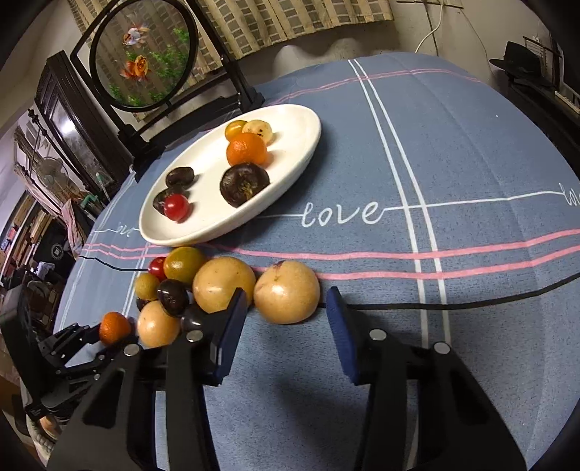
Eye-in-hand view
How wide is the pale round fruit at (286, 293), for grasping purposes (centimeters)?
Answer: 4.0 cm.
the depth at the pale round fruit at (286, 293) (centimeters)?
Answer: 12.2 cm.
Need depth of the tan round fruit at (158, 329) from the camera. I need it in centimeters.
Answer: 14.7 cm.
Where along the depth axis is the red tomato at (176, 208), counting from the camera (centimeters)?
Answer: 23.1 cm.
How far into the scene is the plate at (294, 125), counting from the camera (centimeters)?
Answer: 25.9 cm.
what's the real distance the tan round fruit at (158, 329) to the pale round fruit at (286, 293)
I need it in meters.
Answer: 0.116 m.
